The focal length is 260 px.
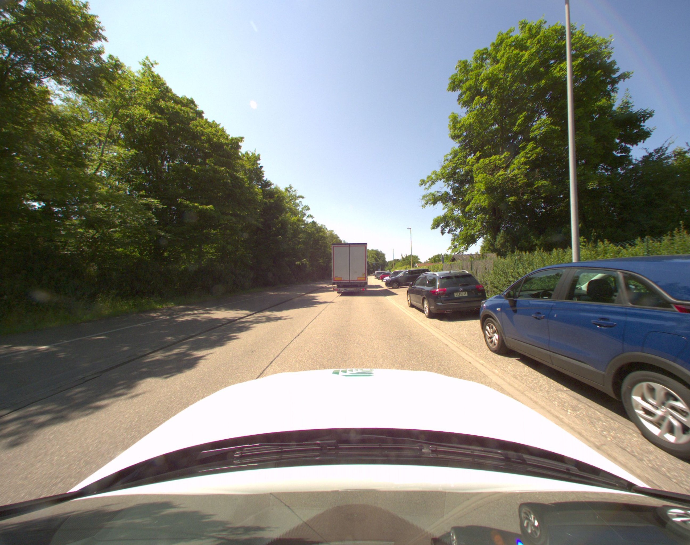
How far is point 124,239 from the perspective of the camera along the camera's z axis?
11.7 m

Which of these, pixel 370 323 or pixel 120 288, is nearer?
pixel 370 323

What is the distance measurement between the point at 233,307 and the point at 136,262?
670 cm

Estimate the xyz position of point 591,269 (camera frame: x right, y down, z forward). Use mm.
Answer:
(2703, -14, 2888)

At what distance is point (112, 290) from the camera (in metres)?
12.4

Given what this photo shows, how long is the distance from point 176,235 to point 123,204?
5533 millimetres

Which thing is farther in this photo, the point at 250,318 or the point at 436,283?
the point at 250,318

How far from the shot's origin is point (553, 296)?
10.7 ft

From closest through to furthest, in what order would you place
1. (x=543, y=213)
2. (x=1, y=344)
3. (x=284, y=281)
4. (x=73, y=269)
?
(x=1, y=344) < (x=73, y=269) < (x=543, y=213) < (x=284, y=281)

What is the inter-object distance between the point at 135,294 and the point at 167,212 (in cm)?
482

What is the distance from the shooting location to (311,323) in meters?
8.00

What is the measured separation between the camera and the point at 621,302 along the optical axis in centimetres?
249

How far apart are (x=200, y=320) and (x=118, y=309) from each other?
4.39m

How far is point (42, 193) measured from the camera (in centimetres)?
689

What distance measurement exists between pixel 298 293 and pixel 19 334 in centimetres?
1564

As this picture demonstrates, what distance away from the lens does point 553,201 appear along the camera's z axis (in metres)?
17.7

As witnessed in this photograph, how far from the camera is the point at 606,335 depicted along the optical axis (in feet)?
8.17

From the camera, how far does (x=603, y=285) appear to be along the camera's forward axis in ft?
9.23

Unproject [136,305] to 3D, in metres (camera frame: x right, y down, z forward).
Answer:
(-9.78, 1.58, 11.82)

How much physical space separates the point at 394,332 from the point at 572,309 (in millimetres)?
4055

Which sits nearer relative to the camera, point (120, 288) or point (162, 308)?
point (162, 308)

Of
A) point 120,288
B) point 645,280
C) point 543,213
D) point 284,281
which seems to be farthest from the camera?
point 284,281

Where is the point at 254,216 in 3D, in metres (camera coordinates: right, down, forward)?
(-8.16, -4.57, 22.00)
